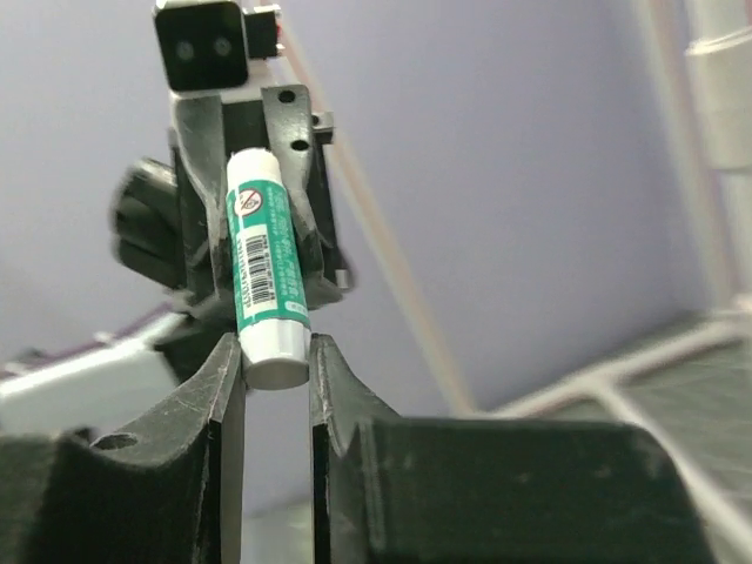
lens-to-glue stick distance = 13.5cm
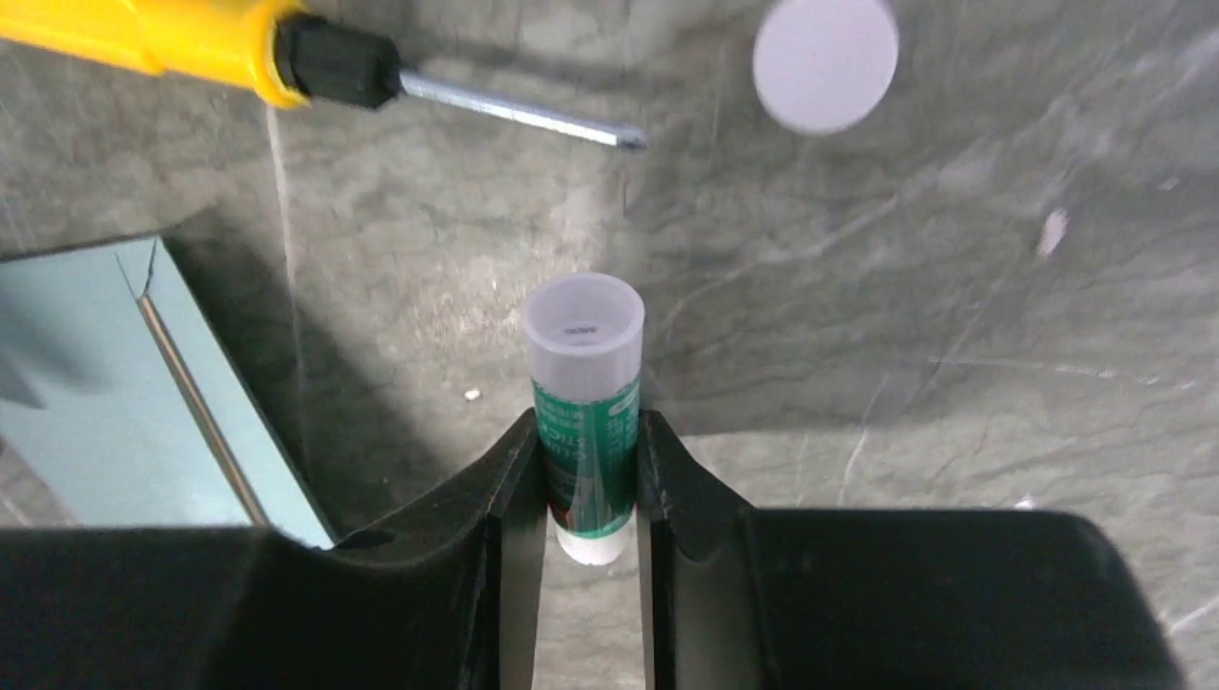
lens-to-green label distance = 11.2cm
